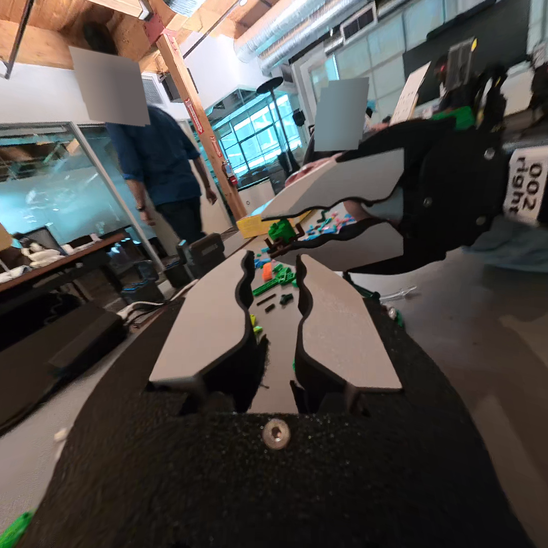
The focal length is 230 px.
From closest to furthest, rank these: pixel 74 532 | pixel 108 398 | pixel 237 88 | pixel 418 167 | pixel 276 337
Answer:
pixel 74 532
pixel 108 398
pixel 418 167
pixel 276 337
pixel 237 88

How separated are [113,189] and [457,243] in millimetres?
4466

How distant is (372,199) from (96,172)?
15.080 feet

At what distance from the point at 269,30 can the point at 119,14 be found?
7.222 feet

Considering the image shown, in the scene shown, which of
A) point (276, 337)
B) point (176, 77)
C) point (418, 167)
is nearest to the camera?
point (418, 167)

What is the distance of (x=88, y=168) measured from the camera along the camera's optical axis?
11.233ft

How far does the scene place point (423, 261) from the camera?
16.2 centimetres

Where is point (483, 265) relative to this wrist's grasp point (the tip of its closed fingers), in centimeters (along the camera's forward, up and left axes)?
(9.0, -0.1, -21.2)

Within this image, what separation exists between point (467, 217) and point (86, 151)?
15.097 ft

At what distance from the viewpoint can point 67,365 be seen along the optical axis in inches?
12.07

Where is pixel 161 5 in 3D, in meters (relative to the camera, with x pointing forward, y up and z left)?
(2.803, 3.270, 1.369)

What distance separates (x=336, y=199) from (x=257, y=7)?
5.957 meters

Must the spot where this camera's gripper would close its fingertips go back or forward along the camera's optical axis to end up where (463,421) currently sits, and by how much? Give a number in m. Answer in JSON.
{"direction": "back", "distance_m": 0.088}

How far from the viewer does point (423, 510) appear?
4.0cm

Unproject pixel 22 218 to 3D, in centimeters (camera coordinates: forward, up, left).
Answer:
(279.4, 67.5, 305.0)

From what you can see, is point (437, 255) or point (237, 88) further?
point (237, 88)

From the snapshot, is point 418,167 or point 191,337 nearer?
point 191,337

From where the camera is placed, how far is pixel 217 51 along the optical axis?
4.042 metres

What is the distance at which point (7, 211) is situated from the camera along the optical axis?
2694mm

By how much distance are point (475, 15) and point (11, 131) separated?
670.7 centimetres

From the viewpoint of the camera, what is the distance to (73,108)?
3.218m

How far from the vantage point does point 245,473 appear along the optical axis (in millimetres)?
43

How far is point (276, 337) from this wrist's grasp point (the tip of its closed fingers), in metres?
0.134

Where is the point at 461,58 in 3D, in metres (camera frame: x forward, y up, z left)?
(1.994, 1.868, -1.630)

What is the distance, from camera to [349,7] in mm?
3807

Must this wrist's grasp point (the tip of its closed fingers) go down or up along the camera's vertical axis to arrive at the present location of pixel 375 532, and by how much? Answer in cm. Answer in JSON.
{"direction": "down", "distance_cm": 5.2}
